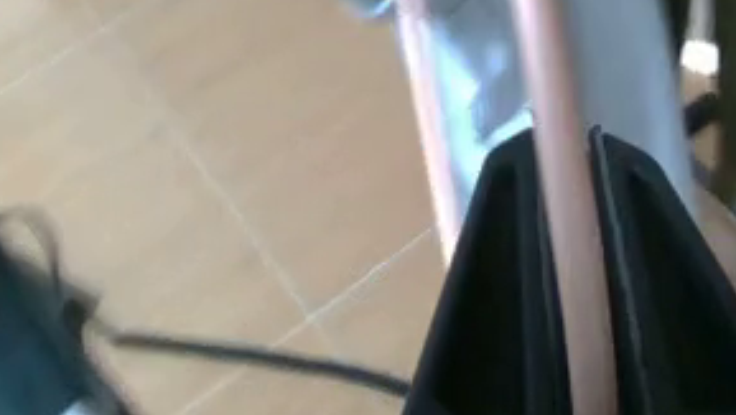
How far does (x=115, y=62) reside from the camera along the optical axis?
5.438 feet

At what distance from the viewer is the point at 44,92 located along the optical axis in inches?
66.16

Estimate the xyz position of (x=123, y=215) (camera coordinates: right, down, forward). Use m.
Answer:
(-0.405, 0.012, 1.489)

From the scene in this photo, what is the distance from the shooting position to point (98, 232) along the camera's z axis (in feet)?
4.884

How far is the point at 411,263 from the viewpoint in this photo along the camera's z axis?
4.158 feet

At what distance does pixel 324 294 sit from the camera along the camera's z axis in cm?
129.4

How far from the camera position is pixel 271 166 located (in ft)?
4.700

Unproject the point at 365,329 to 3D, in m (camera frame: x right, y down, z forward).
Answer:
(0.000, 0.180, 1.247)

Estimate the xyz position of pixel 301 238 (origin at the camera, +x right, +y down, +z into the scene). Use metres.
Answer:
(-0.099, 0.048, 1.352)

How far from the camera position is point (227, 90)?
5.045ft

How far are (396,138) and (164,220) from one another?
16.26 inches

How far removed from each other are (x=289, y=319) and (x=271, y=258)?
4.37 inches

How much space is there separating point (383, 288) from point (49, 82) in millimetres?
832

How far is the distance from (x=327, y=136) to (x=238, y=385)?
42.7cm

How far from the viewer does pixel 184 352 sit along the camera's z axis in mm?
1326

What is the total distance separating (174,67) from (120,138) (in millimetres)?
163

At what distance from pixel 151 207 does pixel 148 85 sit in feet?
0.857

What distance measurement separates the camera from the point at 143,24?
66.02 inches
